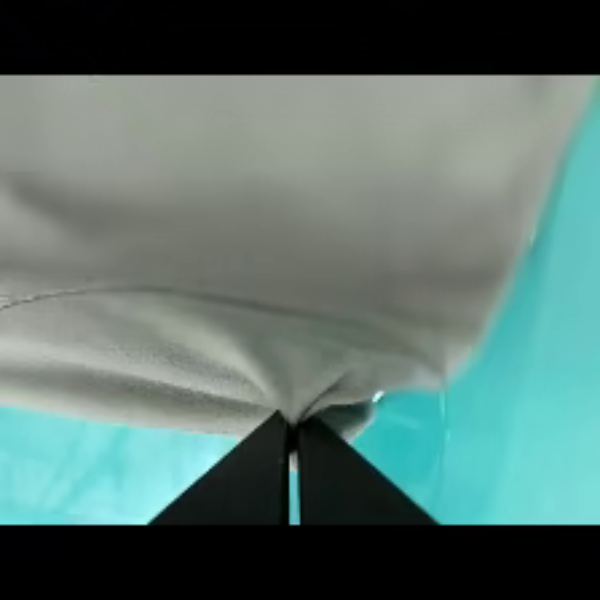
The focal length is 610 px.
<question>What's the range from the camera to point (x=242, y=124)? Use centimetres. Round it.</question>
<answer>Approximately 28 cm.</answer>
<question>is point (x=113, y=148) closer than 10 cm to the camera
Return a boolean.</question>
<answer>False</answer>
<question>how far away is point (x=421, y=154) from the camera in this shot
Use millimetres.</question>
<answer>Its depth is about 267 mm.</answer>
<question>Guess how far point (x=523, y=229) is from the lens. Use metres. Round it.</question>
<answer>I'd estimate 0.27 m.</answer>
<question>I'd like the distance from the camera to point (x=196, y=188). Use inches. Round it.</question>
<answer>11 in, roughly.</answer>
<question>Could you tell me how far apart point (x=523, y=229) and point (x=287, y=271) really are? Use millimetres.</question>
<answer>Close to 107 mm.</answer>
